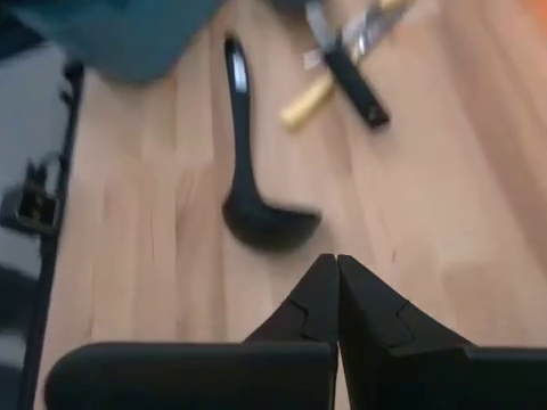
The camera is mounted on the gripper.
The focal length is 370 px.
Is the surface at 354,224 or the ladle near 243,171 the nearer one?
surface at 354,224

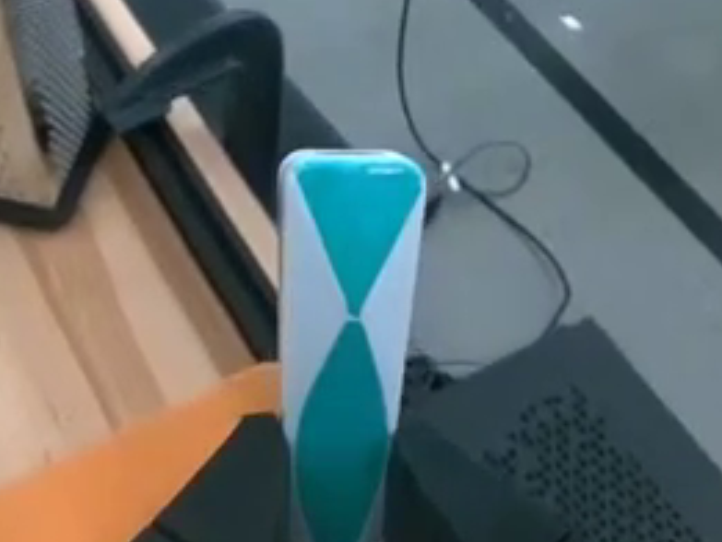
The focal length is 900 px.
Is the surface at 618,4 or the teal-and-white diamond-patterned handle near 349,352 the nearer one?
teal-and-white diamond-patterned handle near 349,352

